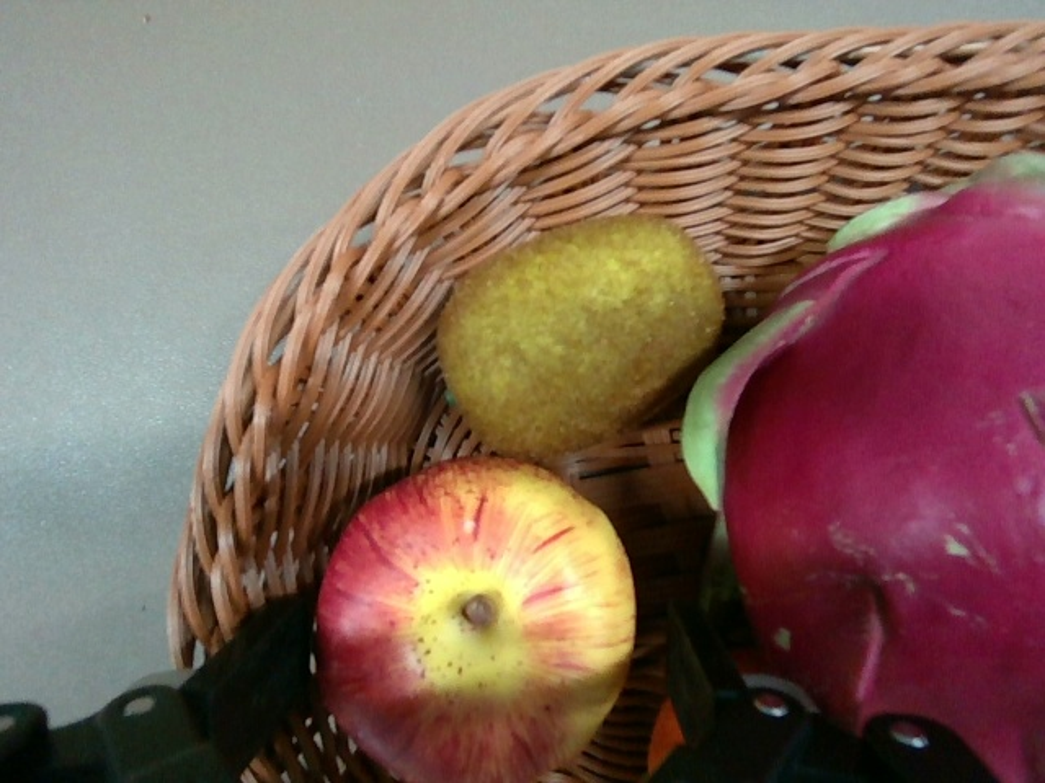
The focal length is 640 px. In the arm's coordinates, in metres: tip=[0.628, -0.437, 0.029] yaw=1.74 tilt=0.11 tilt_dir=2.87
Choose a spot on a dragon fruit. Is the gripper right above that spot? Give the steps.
Dragon fruit: at (866, 433)
Where the gripper would land: (487, 637)
Gap right in the picture ≈ 0.065 m
Gap up in the picture ≈ 0.054 m
Picture right, in the arm's axes = (cos(yaw), sin(yaw)) = (cos(1.74), sin(1.74)) = (-0.168, 0.986)
Picture up, in the arm's axes = (-sin(yaw), cos(yaw)) = (-0.986, -0.168)
Move = gap right × picture right + gap up × picture up = 0.065 × (-0.168, 0.986) + 0.054 × (-0.986, -0.168) = (-0.064, 0.055) m
New position = tip + move = (0.628, -0.437) + (-0.064, 0.055) = (0.564, -0.382) m
Distance to move = √((-0.064)² + 0.055²) = 0.084 m
Lined up (within 0.02 m)? 0.084 ≥ 0.02, so no
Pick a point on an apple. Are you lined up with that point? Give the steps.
Apple: at (477, 607)
Where the gripper would land: (487, 637)
Gap right in the picture ≈ -0.001 m
Gap up in the picture ≈ 0.018 m
Picture right, in the arm's axes = (cos(yaw), sin(yaw)) = (cos(1.74), sin(1.74)) = (-0.168, 0.986)
Picture up, in the arm's axes = (-sin(yaw), cos(yaw)) = (-0.986, -0.168)
Move = gap right × picture right + gap up × picture up = -0.001 × (-0.168, 0.986) + 0.018 × (-0.986, -0.168) = (-0.018, -0.004) m
New position = tip + move = (0.628, -0.437) + (-0.018, -0.004) = (0.610, -0.441) m
Distance to move = √((-0.018)² + (-0.004)²) = 0.018 m
Lined up (within 0.02 m)? 0.018 < 0.02, so yes
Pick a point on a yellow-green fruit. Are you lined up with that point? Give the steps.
Yellow-green fruit: at (590, 325)
Where the gripper would land: (487, 637)
Gap right in the picture ≈ 0.023 m
Gap up in the picture ≈ 0.076 m
Picture right, in the arm's axes = (cos(yaw), sin(yaw)) = (cos(1.74), sin(1.74)) = (-0.168, 0.986)
Picture up, in the arm's axes = (-sin(yaw), cos(yaw)) = (-0.986, -0.168)
Move = gap right × picture right + gap up × picture up = 0.023 × (-0.168, 0.986) + 0.076 × (-0.986, -0.168) = (-0.079, 0.010) m
New position = tip + move = (0.628, -0.437) + (-0.079, 0.010) = (0.549, -0.427) m
Distance to move = √((-0.079)² + 0.010²) = 0.080 m
Lined up (within 0.02 m)? 0.080 ≥ 0.02, so no
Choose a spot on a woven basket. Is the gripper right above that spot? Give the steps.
Woven basket: at (756, 139)
Where the gripper would land: (487, 637)
Gap right in the picture ≈ 0.065 m
Gap up in the picture ≈ 0.122 m
Picture right, in the arm's axes = (cos(yaw), sin(yaw)) = (cos(1.74), sin(1.74)) = (-0.168, 0.986)
Picture up, in the arm's axes = (-sin(yaw), cos(yaw)) = (-0.986, -0.168)
Move = gap right × picture right + gap up × picture up = 0.065 × (-0.168, 0.986) + 0.122 × (-0.986, -0.168) = (-0.131, 0.044) m
New position = tip + move = (0.628, -0.437) + (-0.131, 0.044) = (0.497, -0.393) m
Distance to move = √((-0.131)² + 0.044²) = 0.138 m
Lined up (within 0.02 m)? 0.138 ≥ 0.02, so no
